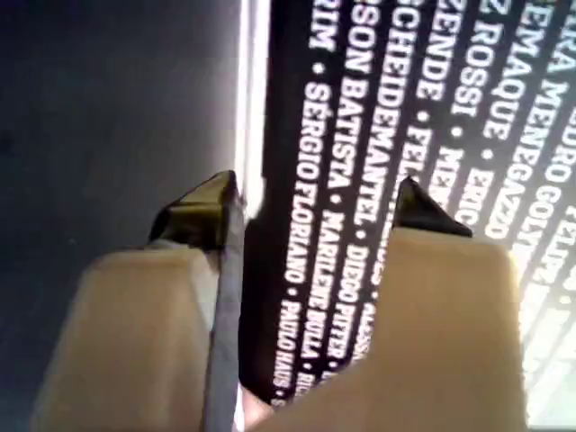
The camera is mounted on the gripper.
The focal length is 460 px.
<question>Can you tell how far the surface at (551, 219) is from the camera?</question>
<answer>About 0.580 meters.</answer>
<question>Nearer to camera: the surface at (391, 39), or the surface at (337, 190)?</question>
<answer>The surface at (391, 39).</answer>
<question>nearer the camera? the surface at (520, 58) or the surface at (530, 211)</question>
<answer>The surface at (520, 58).</answer>
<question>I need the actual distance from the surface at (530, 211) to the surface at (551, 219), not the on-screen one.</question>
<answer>About 0.027 meters.</answer>
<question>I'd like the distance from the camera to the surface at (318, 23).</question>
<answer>About 0.530 meters.</answer>
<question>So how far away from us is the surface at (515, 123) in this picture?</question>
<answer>About 0.532 meters.</answer>
